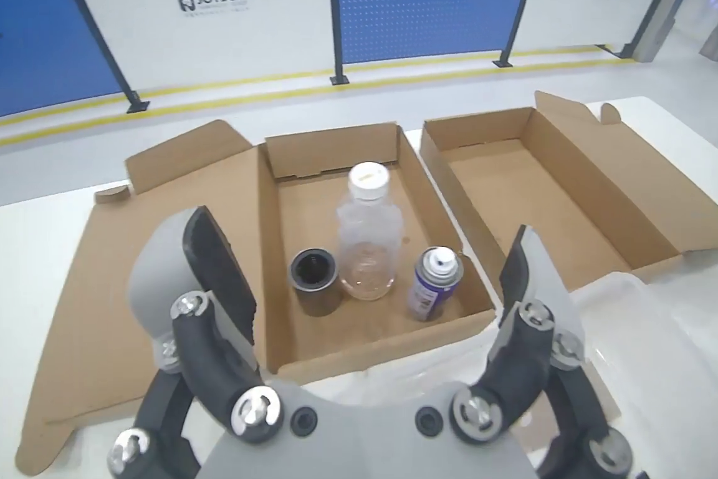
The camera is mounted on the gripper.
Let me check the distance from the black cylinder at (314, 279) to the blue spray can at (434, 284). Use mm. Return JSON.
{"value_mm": 126}
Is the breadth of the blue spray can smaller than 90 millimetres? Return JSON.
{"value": true}
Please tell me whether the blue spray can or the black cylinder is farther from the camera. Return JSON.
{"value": "black cylinder"}
